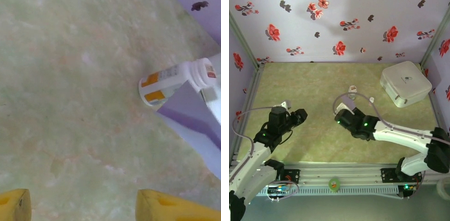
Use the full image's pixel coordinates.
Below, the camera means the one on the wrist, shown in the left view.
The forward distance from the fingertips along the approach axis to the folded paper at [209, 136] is 0.145 m.
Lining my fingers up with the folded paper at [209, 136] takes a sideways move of 0.129 m right.
